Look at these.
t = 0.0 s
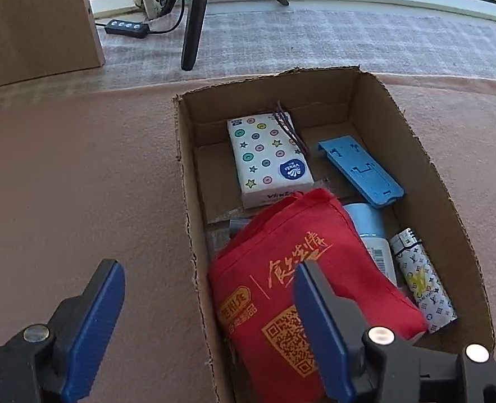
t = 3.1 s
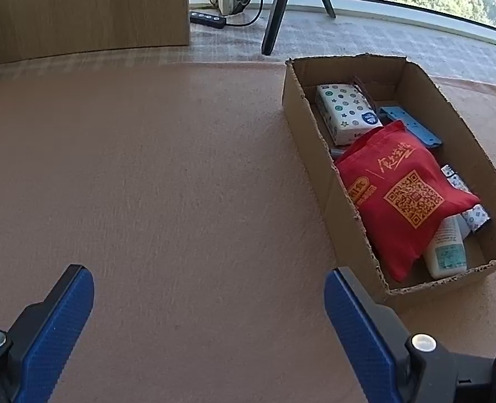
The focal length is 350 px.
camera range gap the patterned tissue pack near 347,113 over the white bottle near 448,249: 83 millimeters
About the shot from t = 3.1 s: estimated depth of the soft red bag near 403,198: 243 millimeters
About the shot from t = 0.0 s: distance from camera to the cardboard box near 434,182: 221 millimeters
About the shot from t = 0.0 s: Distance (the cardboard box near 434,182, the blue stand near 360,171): 62 millimeters
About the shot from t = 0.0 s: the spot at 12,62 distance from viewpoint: 351 millimeters
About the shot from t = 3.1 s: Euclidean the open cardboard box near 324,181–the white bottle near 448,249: 125 millimeters
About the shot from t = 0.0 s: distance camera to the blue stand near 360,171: 263 millimeters
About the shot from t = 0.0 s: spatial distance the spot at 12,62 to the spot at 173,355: 408 millimeters
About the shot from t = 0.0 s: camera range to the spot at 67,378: 62 millimeters
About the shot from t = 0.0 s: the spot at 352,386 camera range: 68 millimeters
